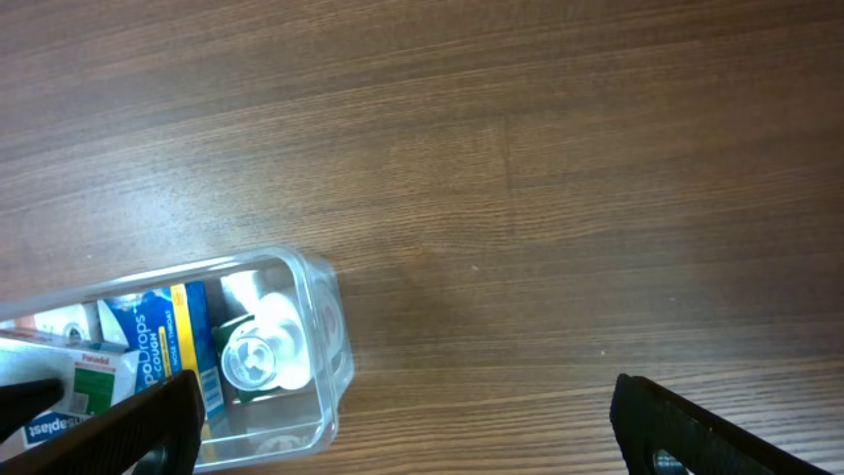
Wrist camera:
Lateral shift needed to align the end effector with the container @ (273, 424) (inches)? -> For the container: 4.9 in left.
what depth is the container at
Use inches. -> 14.4 in, roughly.
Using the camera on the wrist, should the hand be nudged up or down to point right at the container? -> That's a move down.
